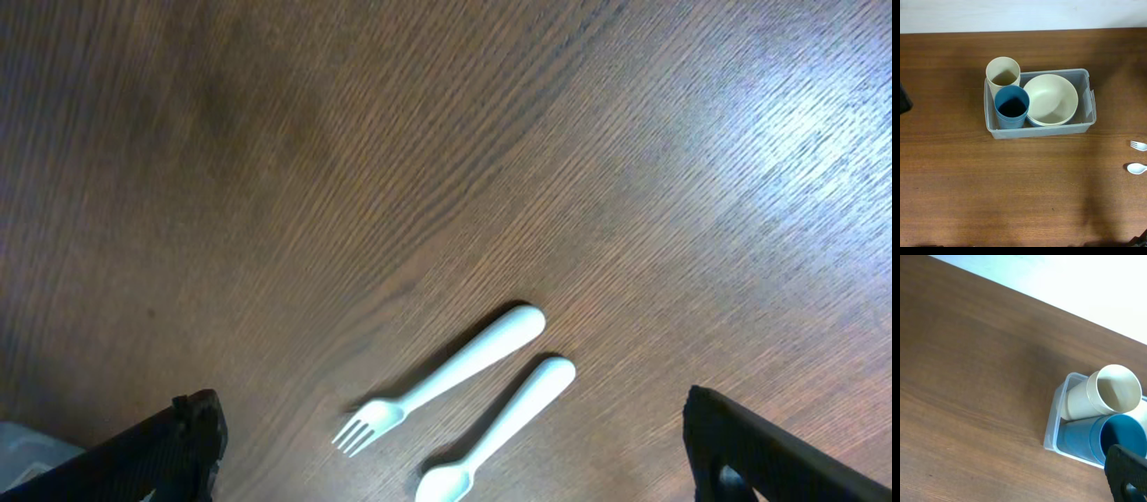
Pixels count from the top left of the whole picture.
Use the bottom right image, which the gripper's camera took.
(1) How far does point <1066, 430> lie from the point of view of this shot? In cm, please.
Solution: 50 cm
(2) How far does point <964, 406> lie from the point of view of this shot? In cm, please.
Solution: 53 cm
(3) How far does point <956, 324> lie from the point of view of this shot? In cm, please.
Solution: 60 cm
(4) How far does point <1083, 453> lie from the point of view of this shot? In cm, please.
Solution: 43 cm
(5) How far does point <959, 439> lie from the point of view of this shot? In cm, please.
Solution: 51 cm
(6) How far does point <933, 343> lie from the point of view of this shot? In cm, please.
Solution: 57 cm
